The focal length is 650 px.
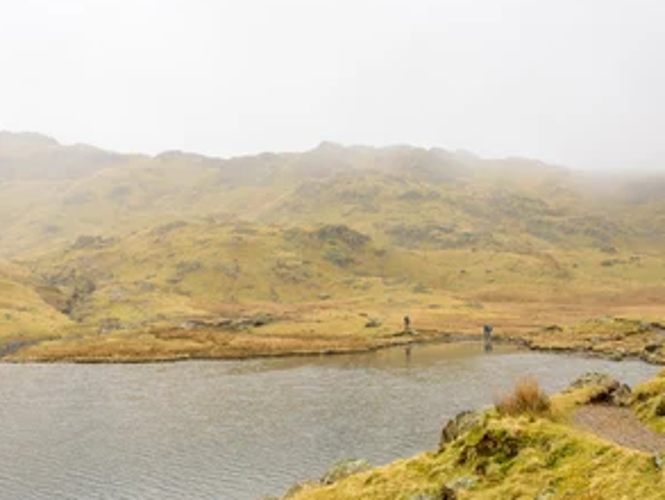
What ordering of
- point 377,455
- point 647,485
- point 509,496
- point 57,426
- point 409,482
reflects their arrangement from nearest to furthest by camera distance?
point 647,485 < point 509,496 < point 409,482 < point 377,455 < point 57,426

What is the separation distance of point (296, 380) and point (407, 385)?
44.4 feet

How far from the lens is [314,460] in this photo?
40.9 meters

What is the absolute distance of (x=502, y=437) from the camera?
18.9 metres

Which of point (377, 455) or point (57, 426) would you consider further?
point (57, 426)

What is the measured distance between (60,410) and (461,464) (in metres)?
50.3

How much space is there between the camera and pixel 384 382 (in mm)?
70966

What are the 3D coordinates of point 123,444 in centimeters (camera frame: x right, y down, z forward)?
(-1548, 1448, 4604)

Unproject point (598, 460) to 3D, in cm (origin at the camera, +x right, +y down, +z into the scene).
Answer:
(603, 486, 1483)

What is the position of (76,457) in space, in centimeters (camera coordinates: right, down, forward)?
(-1772, 1443, 4263)

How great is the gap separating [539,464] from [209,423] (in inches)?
1585

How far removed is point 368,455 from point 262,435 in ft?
33.6

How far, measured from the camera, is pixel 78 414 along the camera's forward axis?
57193 mm

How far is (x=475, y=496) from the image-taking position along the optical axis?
1658 centimetres

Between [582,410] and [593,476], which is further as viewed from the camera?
[582,410]

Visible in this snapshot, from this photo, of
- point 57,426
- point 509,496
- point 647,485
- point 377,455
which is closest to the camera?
point 647,485

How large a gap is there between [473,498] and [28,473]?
3329 centimetres

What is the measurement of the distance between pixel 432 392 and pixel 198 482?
32773 millimetres

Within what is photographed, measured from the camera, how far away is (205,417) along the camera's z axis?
5533cm

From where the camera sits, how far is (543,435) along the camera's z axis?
17948mm

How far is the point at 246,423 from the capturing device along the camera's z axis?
2054 inches

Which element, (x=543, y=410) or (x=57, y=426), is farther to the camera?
(x=57, y=426)

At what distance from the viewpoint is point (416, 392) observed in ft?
212
